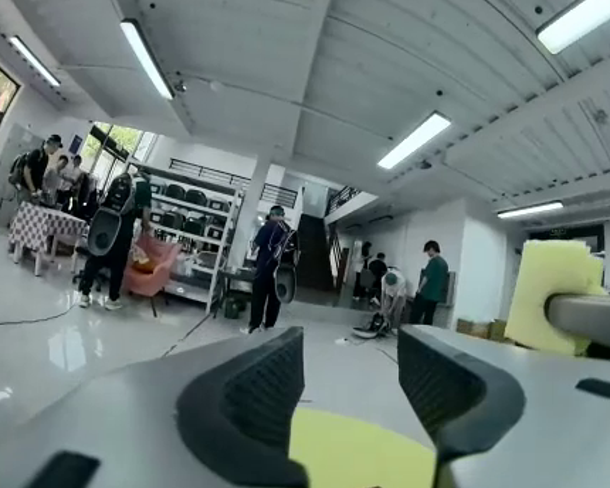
more distant of the surface at [365, 312] / the surface at [226, 162]: surface at [226, 162]
farther from lens, the surface at [474, 258] or the surface at [345, 65]: surface at [474, 258]
Distance (the surface at [474, 258], the surface at [488, 300]) (feet): 3
the surface at [457, 318] camera depth (feet): 9
